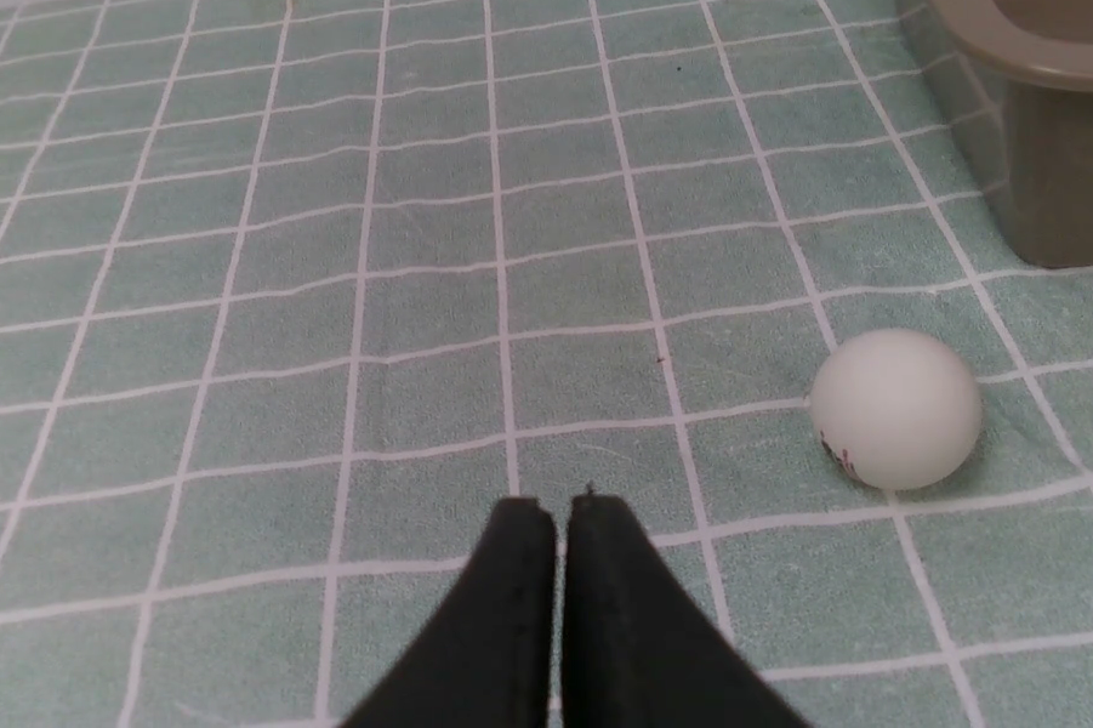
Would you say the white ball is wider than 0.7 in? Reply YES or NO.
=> YES
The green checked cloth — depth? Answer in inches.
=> I'd estimate 15.7 in.
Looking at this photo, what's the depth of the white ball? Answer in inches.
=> Its depth is about 10.2 in.
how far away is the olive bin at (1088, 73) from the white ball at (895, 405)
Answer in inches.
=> Just about 3.4 in.
